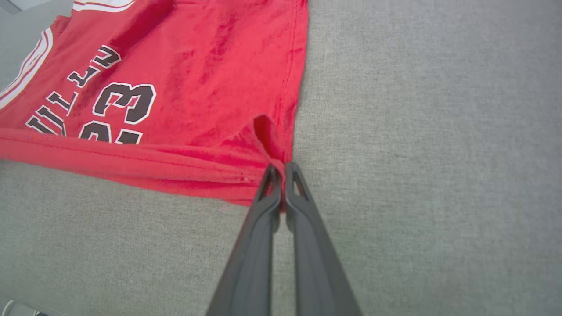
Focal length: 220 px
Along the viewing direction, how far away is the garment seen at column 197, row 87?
21.0 cm
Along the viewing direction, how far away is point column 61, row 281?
18.3 cm
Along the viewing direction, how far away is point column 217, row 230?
16.9 cm
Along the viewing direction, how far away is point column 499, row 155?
15.4 cm
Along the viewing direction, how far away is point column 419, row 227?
14.7 cm
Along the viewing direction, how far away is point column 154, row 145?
18.8 cm
